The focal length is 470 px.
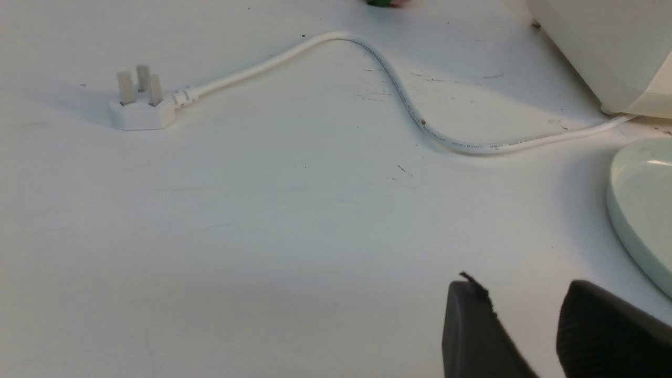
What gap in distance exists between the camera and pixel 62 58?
332 mm

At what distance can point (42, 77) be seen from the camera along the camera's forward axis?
1.030 ft

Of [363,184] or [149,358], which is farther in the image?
[363,184]

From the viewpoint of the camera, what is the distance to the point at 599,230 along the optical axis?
0.298m

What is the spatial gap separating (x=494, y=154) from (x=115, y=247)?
0.250m

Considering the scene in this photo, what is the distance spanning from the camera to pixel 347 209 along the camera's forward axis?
273 millimetres

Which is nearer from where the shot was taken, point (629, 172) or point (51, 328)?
point (51, 328)

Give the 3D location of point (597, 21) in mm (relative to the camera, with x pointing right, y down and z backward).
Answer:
(222, -149, -409)

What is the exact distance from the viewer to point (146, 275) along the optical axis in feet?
0.721

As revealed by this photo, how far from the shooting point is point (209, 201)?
25.9cm

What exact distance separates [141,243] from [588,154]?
31.6 cm

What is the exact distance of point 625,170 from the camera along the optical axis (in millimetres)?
342

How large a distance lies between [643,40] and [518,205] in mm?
180

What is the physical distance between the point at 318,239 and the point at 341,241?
0.012m

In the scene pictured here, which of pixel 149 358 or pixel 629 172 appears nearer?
pixel 149 358

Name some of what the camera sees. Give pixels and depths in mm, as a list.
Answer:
- plug (139, 102): 291 mm

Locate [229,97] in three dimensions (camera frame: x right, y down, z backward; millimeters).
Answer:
(-76, -68, -331)

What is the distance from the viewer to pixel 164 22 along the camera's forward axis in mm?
389
